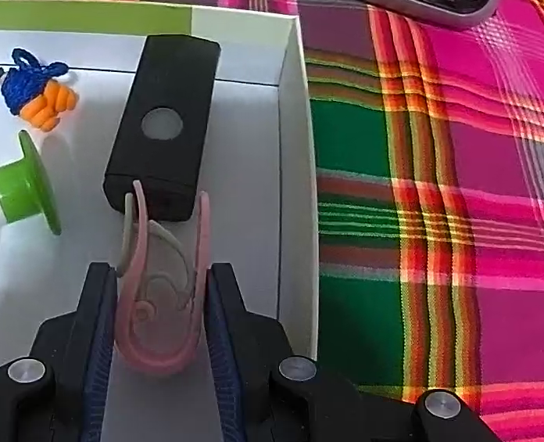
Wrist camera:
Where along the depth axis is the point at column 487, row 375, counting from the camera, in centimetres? about 14.5cm
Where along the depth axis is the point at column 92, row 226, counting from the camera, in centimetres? about 14.4cm
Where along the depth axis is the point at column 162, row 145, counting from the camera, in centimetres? about 13.7cm
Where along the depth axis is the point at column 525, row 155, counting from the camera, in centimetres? about 19.8cm
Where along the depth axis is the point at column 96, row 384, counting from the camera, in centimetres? about 8.1cm
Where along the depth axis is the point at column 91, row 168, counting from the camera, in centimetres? about 15.3cm
